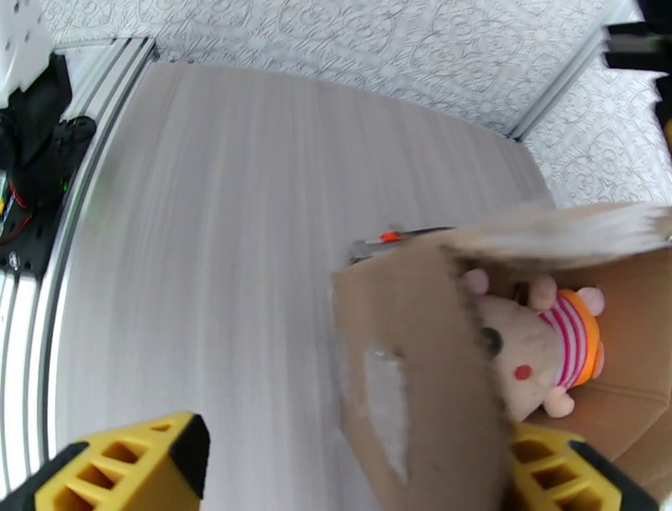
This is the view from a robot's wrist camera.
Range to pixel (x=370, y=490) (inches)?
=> 9.6 in.
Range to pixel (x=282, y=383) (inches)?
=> 10.5 in.
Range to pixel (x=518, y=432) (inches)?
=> 2.8 in.
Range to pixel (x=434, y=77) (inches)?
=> 21.5 in.
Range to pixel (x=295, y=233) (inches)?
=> 13.1 in.
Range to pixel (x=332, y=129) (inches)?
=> 16.5 in.
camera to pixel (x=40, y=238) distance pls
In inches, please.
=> 9.2 in.
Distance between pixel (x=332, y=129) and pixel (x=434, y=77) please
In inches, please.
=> 10.8 in.
